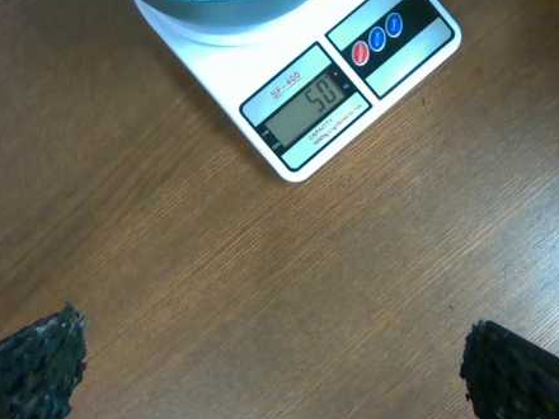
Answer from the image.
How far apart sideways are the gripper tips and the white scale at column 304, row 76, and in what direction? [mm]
My estimate is 15 mm right.

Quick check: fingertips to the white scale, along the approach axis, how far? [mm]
About 200 mm along the axis.

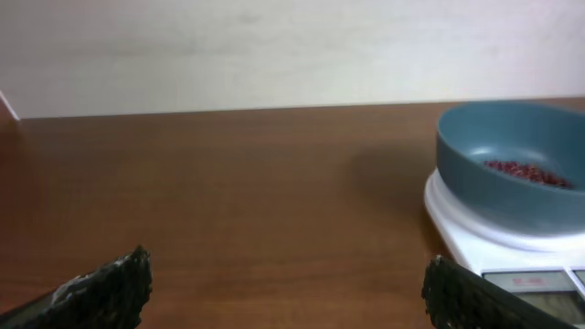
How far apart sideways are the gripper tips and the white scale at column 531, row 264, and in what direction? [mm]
My estimate is 199 mm right.

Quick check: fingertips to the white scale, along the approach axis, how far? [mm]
About 113 mm along the axis.

